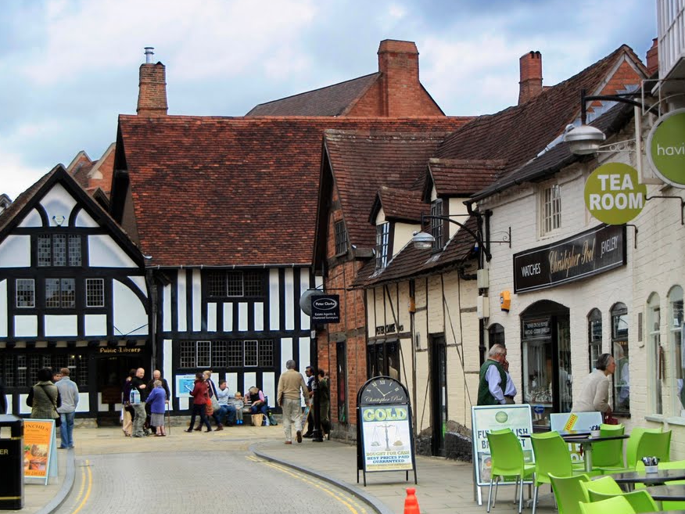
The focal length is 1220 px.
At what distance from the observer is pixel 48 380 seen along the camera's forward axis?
22.9 m

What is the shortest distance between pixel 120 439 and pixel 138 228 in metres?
10.1

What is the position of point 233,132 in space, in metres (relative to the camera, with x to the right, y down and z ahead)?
(-4.06, -4.63, 45.41)

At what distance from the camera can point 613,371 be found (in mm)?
15411

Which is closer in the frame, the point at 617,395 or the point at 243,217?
the point at 617,395

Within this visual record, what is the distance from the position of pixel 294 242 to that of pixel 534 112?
1806 centimetres

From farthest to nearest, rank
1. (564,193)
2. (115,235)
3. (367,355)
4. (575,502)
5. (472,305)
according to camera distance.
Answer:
(115,235)
(367,355)
(472,305)
(564,193)
(575,502)

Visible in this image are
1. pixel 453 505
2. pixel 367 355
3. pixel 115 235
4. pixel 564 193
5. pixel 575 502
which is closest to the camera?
pixel 575 502

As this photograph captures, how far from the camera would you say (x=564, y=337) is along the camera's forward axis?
18497mm

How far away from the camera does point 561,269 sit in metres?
18.1

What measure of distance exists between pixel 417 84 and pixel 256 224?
1463 centimetres

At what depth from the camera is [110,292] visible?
4025 cm

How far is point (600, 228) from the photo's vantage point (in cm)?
1666

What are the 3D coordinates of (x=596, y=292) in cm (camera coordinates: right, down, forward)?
(354, 50, 1706)

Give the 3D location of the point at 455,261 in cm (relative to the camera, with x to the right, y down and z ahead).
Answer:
(199, 8, 2153)

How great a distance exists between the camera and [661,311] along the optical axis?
1455cm

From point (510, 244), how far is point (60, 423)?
11705 mm

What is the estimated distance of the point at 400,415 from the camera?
17835 millimetres

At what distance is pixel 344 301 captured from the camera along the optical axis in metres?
30.3

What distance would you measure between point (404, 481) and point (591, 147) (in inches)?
271

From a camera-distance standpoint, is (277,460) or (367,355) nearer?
(277,460)

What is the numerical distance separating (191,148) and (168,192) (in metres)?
2.49
